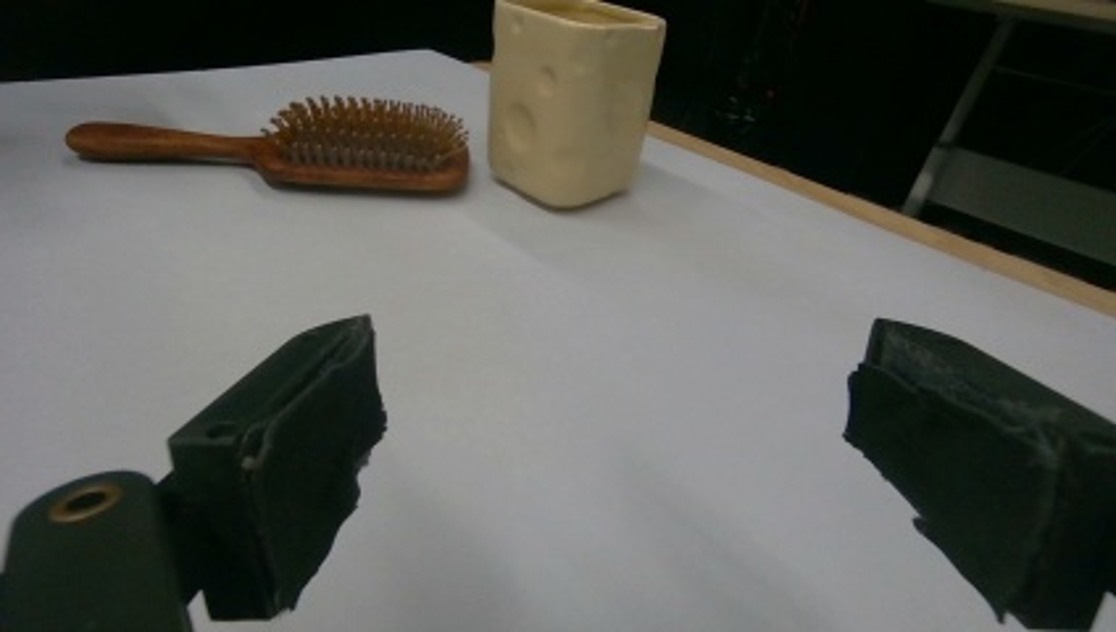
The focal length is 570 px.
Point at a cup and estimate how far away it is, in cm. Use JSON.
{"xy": [575, 46], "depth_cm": 30.2}
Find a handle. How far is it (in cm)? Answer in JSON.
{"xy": [103, 140], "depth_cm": 34.5}
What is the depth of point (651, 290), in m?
0.304
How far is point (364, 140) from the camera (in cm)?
35.6
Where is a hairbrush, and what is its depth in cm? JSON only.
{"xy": [351, 143], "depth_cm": 35.3}
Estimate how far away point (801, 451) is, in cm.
22.1
